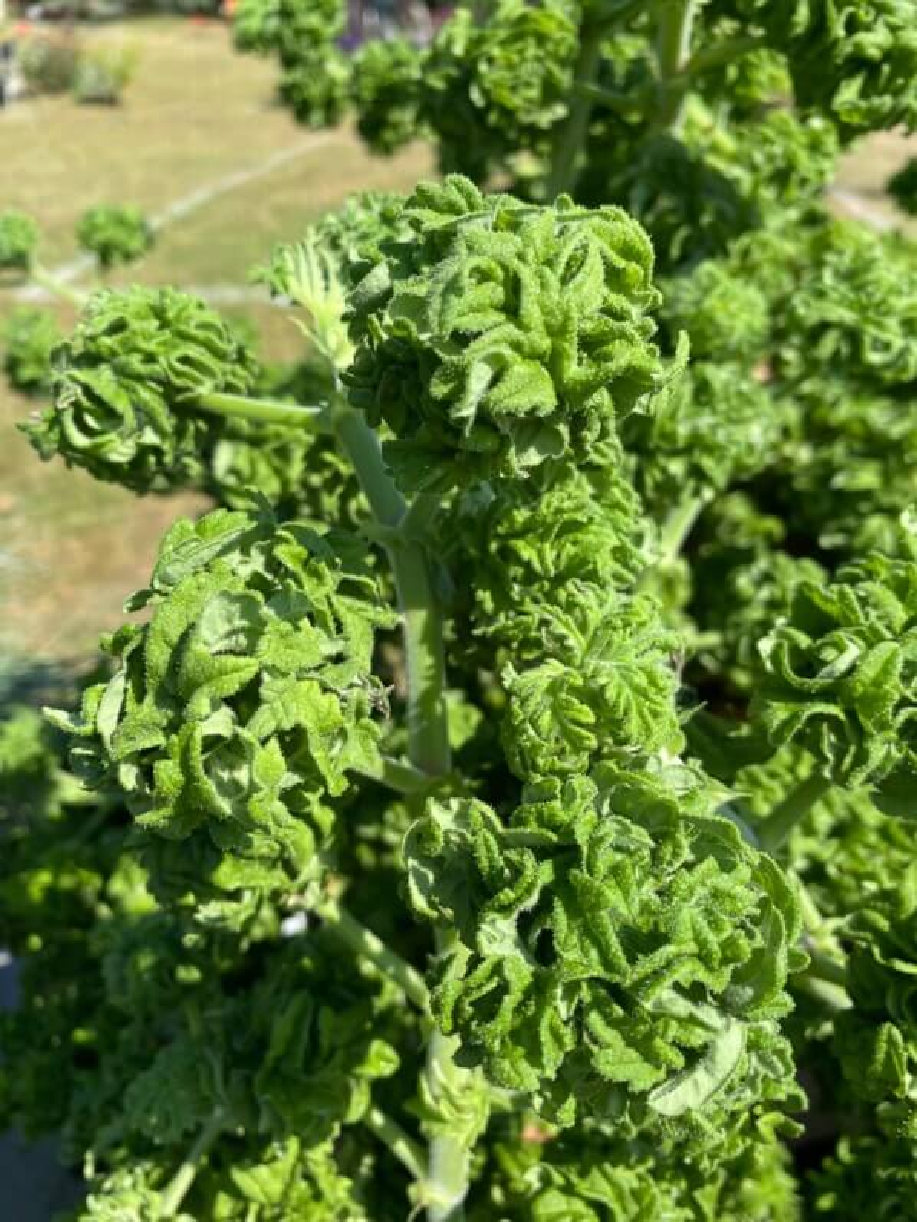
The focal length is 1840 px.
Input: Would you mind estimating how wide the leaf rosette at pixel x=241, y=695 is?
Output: 69 mm
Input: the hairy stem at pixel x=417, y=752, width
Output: 8 mm
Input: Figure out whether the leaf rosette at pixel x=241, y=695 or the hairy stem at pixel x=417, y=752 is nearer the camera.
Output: the leaf rosette
